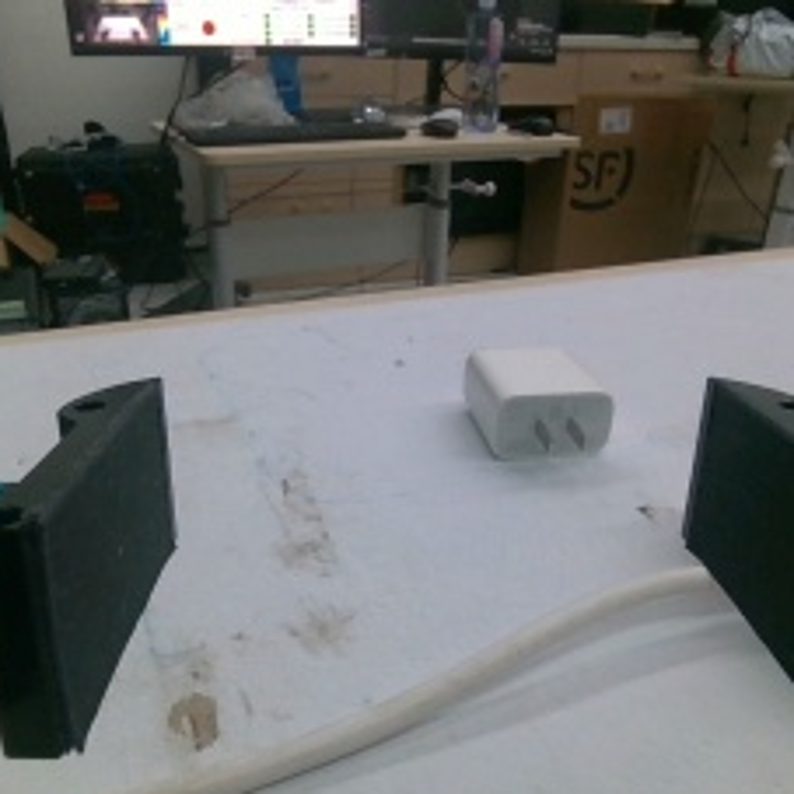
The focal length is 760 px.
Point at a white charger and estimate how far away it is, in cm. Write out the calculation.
Position in the image: (540, 407)
Edges: (470, 406), (610, 399)
Apparent size = √((610 − 470)² + (406 − 399)²) = 140 px
True size ≈ 5.4 cm
Depth = focal length × true size / apparent size = 760 × 5.4 / 140 = 29.3 cm
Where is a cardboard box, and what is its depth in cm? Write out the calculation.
Position in the image: (606, 197)
Edges: (525, 181), (693, 188)
Apparent size = √((693 − 525)² + (188 − 181)²) = 168 px
True size ≈ 60.1 cm
Depth = focal length × true size / apparent size = 760 × 60.1 / 168 = 271.9 cm
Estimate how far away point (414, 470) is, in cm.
29.1
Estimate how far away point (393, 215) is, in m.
2.025
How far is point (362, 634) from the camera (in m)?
0.210
